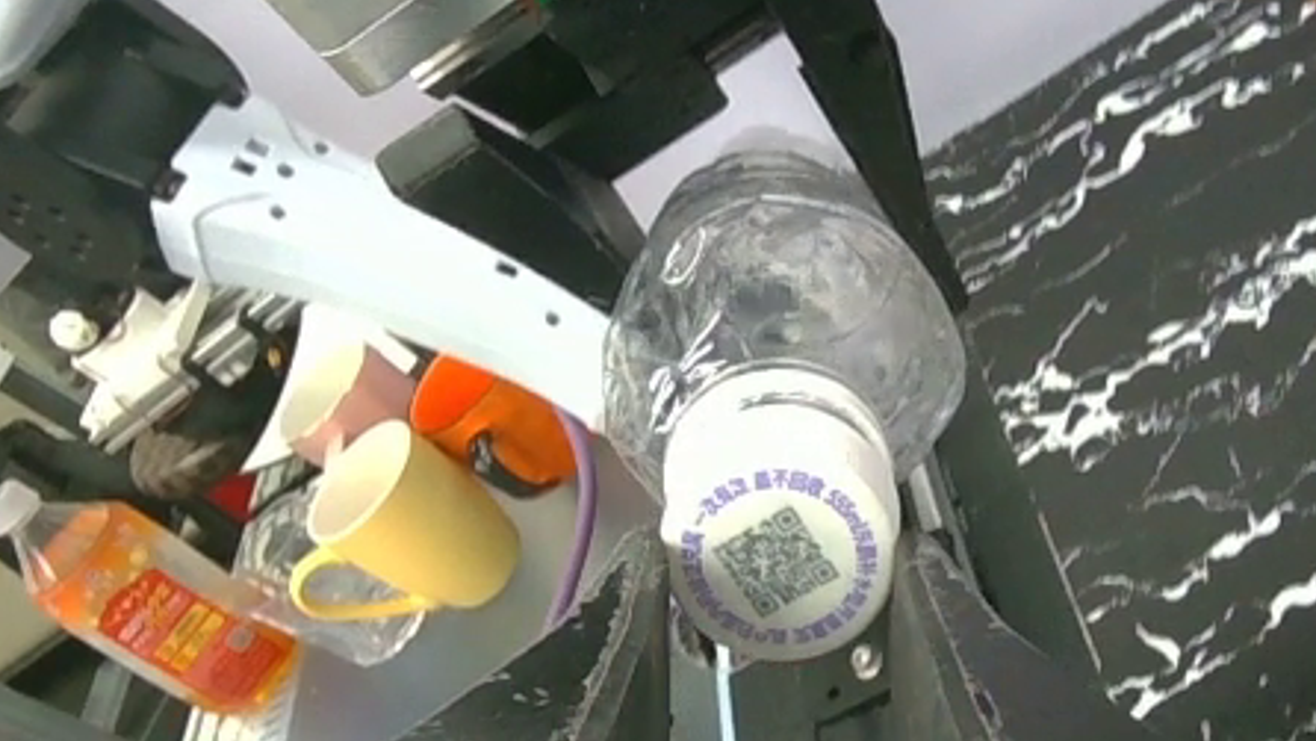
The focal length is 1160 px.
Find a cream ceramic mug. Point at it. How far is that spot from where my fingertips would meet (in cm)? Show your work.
Where the fingertips would meet: at (785, 556), depth ≈ 14.9 cm
Cream ceramic mug: at (396, 512), depth ≈ 63.1 cm
Forward = object depth - fingertip depth = 63.1 - 14.9 = 48.2 cm
Right of the fingertips ≈ -21.8 cm
Down from the fingertips ≈ 3.9 cm
Distance = √(forward² + right² + down²) = √(48.2² + (-21.8)² + 3.9²) = 53.0 cm
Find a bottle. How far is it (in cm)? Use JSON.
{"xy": [101, 568], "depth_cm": 69.5}
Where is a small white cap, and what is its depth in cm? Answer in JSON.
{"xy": [10, 503], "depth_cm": 69.4}
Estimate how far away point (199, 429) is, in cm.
136.2
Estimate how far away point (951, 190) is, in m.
0.675
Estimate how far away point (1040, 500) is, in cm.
50.3
